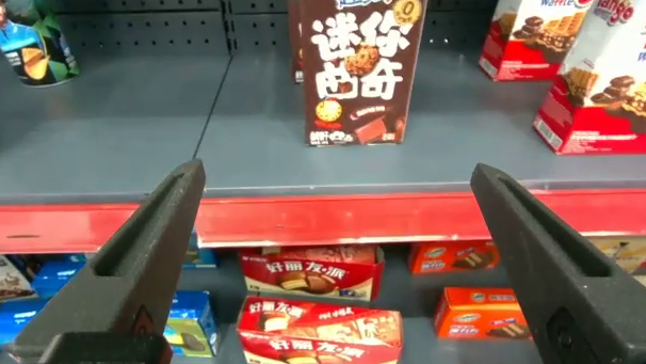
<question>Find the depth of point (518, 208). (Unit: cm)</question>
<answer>9.9</answer>
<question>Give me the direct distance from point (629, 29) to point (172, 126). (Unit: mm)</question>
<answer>392</answer>
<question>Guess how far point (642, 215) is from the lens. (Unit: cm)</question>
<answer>30.1</answer>
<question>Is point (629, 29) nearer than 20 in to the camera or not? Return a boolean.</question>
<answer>True</answer>
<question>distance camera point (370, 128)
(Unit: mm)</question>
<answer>315</answer>
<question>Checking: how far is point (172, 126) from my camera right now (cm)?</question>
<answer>35.5</answer>
